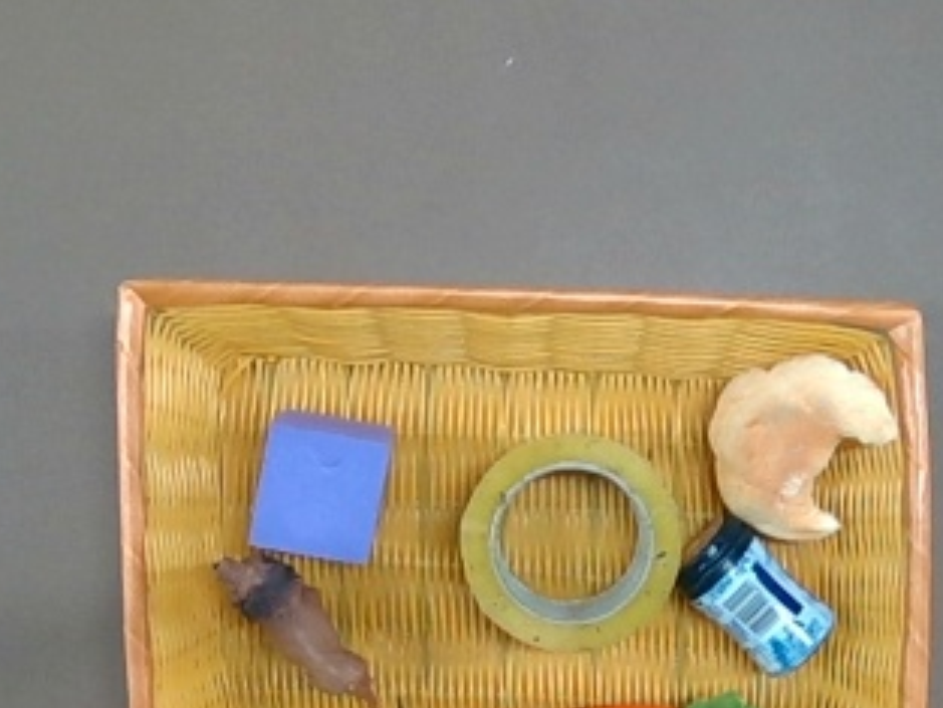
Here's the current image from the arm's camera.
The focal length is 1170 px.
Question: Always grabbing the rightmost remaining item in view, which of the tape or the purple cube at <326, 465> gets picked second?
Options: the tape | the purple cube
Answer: the purple cube

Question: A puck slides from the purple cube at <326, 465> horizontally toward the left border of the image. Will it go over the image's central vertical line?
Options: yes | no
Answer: no

